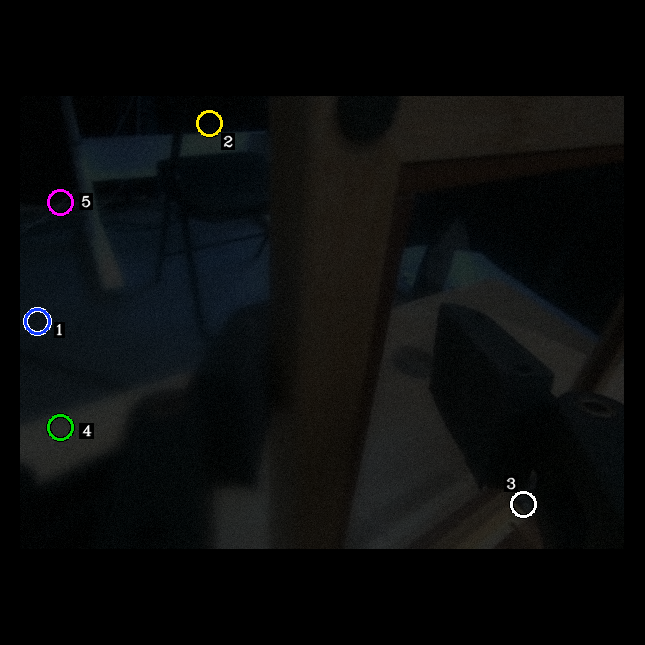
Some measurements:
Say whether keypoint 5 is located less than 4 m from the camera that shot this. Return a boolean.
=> True
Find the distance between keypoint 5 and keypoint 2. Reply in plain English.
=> approx 0.68 m
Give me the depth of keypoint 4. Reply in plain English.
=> Close to 0.33 m.
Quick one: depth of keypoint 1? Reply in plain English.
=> About 1.22 m from the camera.
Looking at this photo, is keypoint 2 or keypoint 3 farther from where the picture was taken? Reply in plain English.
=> Probably keypoint 2.
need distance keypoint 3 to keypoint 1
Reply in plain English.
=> I get 1.39 m.
